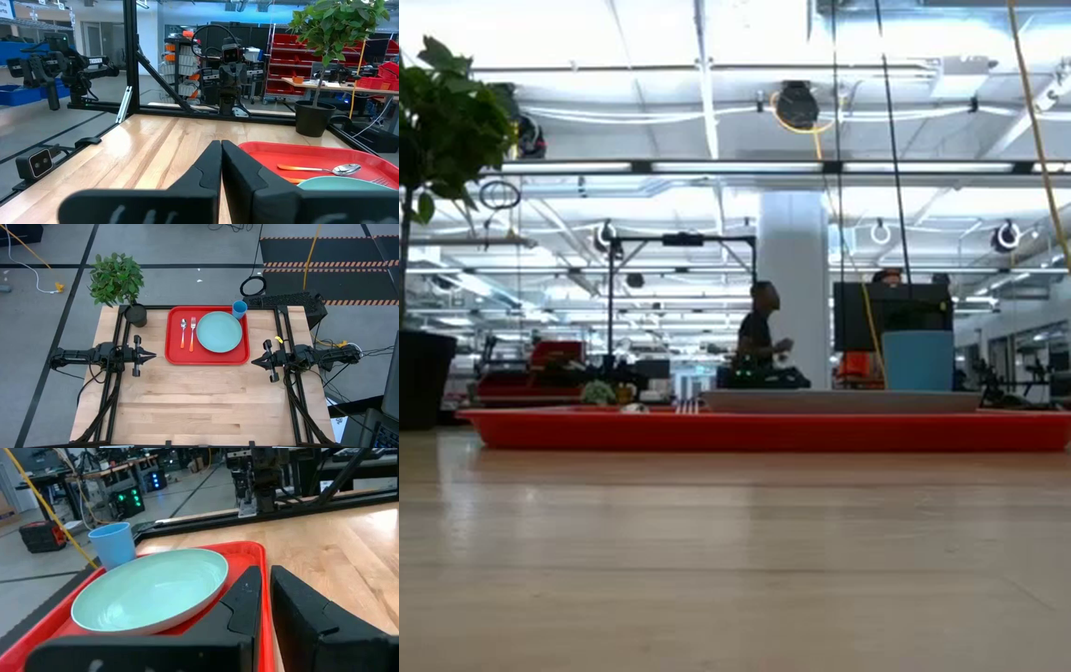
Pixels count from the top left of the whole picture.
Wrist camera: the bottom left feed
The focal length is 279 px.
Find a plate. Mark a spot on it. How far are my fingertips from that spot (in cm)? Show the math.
Where the fingertips would meet: pixel (265, 583), depth ≈ 11.0 cm
Plate: pixel (153, 588), depth ≈ 49.5 cm
Forward = object depth - fingertip depth = 49.5 - 11.0 = 38.5 cm
Right of the fingertips ≈ -16.4 cm
Down from the fingertips ≈ 7.8 cm
Total distance = sqrt(forward^2 + right^2 + down^2) = sqrt(38.5^2 + (-16.4)^2 + 7.8^2) = 42.6 cm
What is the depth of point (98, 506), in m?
4.448
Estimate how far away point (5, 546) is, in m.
4.277
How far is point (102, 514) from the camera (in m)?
4.458
